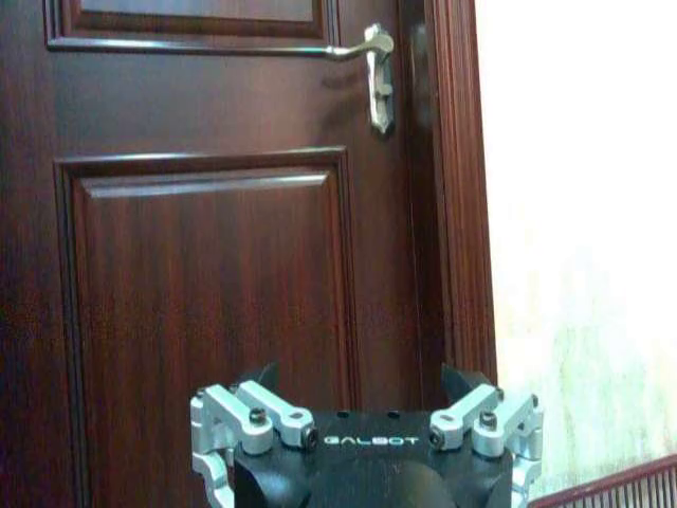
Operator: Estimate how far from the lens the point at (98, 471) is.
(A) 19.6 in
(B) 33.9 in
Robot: A
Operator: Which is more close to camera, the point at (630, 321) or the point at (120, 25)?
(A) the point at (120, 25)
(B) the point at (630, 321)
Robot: A
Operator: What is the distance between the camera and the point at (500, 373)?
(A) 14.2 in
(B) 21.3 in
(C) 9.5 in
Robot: B
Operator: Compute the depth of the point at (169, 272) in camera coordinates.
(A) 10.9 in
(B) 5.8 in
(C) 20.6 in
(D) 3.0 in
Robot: C
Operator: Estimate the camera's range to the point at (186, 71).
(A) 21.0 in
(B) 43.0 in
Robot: A
